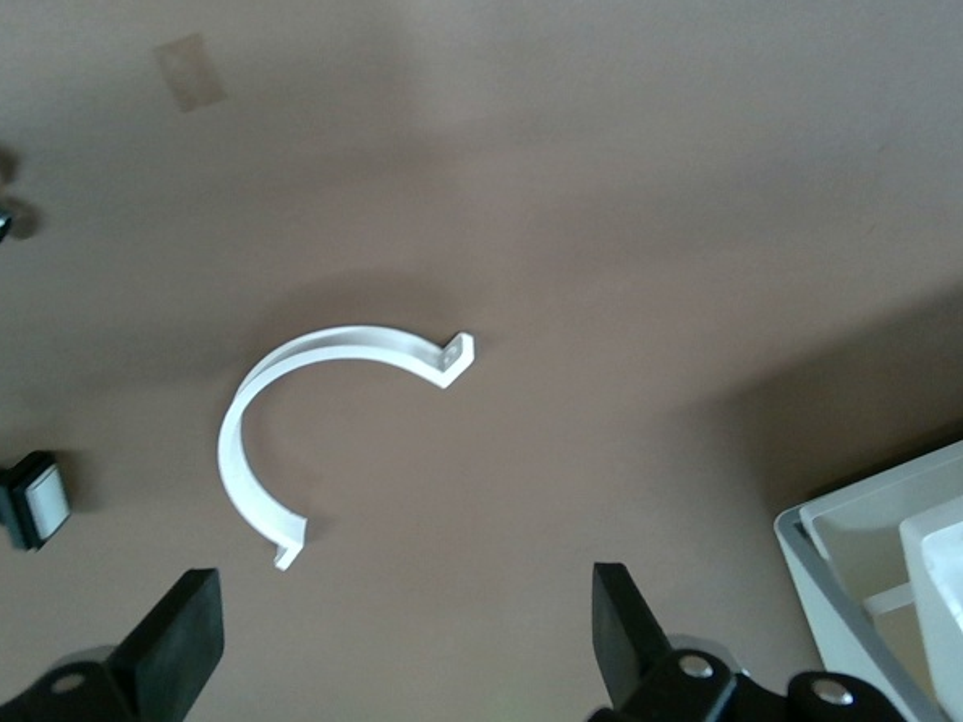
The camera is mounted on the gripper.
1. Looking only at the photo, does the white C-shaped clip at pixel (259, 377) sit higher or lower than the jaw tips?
The white C-shaped clip at pixel (259, 377) is higher in the photo.
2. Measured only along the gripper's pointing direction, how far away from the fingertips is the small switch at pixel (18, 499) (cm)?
Around 18.5 centimetres to go.
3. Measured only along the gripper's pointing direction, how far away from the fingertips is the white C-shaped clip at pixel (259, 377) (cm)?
Around 18.6 centimetres to go.
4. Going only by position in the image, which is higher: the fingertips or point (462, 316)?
Point (462, 316) is higher in the image.
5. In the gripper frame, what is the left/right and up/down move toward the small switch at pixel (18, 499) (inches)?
Shift 9.3 inches left and 1.7 inches down.
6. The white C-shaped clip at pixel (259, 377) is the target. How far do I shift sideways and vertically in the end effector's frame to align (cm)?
It's 9.5 centimetres left and 2.5 centimetres up.
